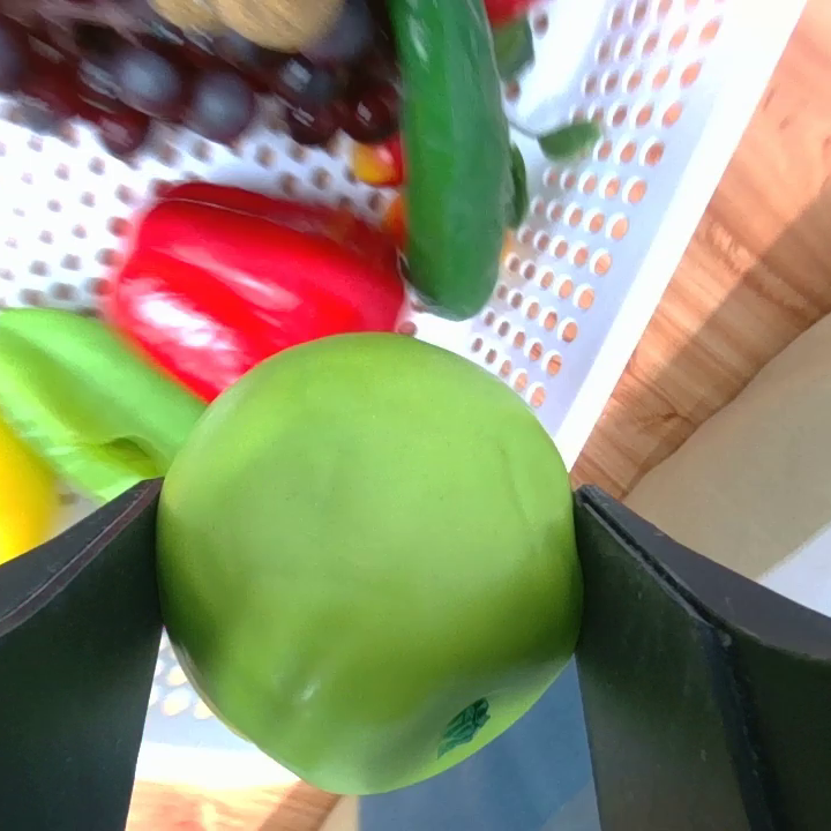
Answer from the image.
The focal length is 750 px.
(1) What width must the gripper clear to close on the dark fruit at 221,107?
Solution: 1.8 cm
